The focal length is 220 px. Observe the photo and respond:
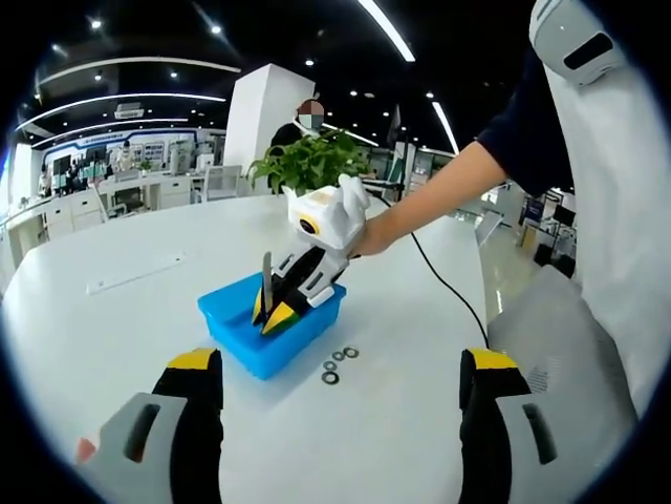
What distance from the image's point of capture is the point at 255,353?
0.174 m

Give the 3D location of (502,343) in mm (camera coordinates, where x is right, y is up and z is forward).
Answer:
(264, -148, 265)

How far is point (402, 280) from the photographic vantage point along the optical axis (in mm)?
464

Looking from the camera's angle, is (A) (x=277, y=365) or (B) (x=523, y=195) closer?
(A) (x=277, y=365)

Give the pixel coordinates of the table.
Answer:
[127,316]

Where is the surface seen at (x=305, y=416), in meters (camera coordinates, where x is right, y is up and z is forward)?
(-0.032, -0.156, 0.167)

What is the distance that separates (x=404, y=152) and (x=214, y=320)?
203.3 cm

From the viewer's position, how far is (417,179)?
5.423 meters

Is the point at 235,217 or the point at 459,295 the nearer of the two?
the point at 459,295

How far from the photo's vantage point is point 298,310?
23.7 cm

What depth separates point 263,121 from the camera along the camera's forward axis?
273.8cm

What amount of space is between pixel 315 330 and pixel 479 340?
0.878ft

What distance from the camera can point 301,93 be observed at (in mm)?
3029

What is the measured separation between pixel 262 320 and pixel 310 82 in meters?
4.194

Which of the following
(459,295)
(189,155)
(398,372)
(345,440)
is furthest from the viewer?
(189,155)

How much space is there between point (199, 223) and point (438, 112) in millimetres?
4668

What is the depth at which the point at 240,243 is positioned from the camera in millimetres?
527

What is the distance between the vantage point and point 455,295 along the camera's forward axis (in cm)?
42.8
